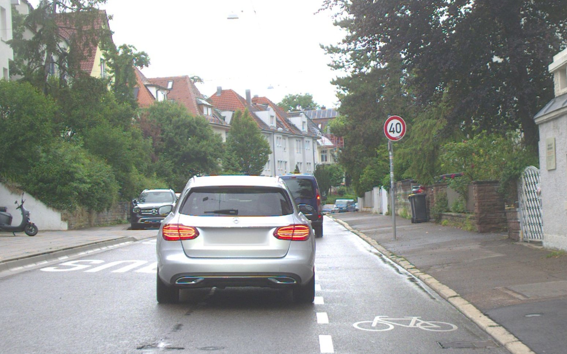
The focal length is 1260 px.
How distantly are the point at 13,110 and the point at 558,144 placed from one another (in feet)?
108

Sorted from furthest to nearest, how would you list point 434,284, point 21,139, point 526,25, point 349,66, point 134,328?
point 349,66 > point 21,139 > point 526,25 > point 434,284 > point 134,328

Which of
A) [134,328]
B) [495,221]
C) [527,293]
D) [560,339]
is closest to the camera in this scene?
[560,339]

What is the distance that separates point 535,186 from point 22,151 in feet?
99.4

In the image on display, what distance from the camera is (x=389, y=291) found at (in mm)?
15906

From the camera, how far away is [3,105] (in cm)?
4819

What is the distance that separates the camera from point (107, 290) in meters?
16.1

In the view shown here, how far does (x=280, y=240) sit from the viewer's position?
13.0 m

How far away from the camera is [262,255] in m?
13.0

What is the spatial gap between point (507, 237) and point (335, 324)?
531 inches

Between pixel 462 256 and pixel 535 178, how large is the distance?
2.59 metres

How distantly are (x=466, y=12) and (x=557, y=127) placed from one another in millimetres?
3449

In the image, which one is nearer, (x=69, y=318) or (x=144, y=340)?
(x=144, y=340)

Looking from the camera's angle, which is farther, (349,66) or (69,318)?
(349,66)

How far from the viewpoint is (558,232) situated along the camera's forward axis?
20.5 meters

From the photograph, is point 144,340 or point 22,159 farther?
point 22,159

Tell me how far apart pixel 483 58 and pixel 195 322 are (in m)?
12.4

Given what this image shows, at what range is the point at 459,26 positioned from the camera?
2299 centimetres

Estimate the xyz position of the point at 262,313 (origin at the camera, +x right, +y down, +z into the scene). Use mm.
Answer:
(-226, 1427, 13251)

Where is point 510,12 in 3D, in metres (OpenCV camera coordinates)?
(4.06, -2.91, 22.40)

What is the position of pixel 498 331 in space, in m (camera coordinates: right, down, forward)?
(1.96, 1.39, 11.40)

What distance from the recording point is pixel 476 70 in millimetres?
22796

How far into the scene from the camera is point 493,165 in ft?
113
